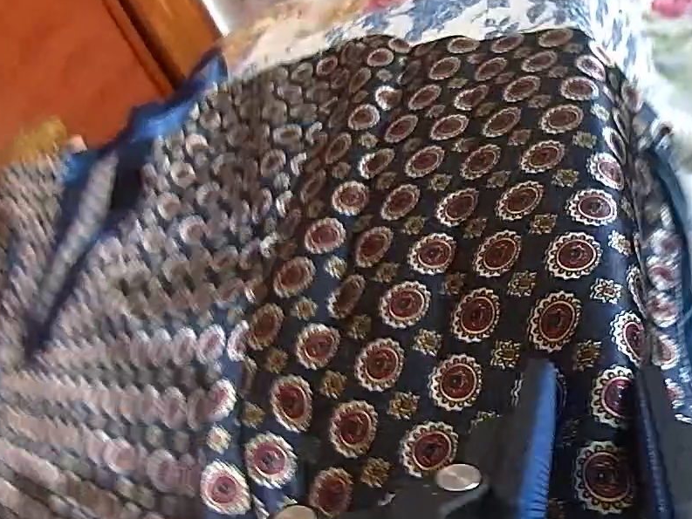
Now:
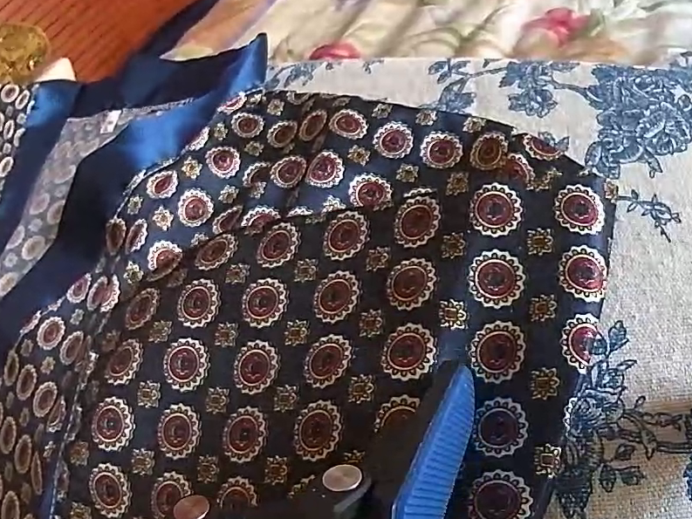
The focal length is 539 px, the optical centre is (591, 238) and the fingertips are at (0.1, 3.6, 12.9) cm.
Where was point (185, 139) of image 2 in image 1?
[184, 115]
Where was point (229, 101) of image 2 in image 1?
[207, 91]
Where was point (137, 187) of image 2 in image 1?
[159, 147]
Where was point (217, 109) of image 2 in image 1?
[201, 97]
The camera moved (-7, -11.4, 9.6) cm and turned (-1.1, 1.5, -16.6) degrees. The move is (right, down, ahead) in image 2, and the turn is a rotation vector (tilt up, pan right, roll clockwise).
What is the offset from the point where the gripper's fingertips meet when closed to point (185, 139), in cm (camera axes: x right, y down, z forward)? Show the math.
In image 1: (184, 115)
Lens distortion: too large to triangulate
Depth ≈ 16.5 cm
Right of the camera ≈ -16.0 cm
Down from the camera ≈ -3.9 cm
From the fingertips = (right, down, depth) - fingertips = (-16.0, -3.9, 16.5) - (0.1, 3.6, 12.9) = (-16.1, -7.5, 3.6) cm
If I closed now, would that point be between the fingertips? no
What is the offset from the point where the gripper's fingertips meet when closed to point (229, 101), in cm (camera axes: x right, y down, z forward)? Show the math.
In image 1: (207, 91)
Lens distortion: too large to triangulate
Depth ≈ 18.2 cm
Right of the camera ≈ -15.1 cm
Down from the camera ≈ -5.7 cm
From the fingertips = (right, down, depth) - fingertips = (-15.1, -5.7, 18.2) - (0.1, 3.6, 12.9) = (-15.2, -9.3, 5.3) cm
If I closed now, would that point be between the fingertips? no
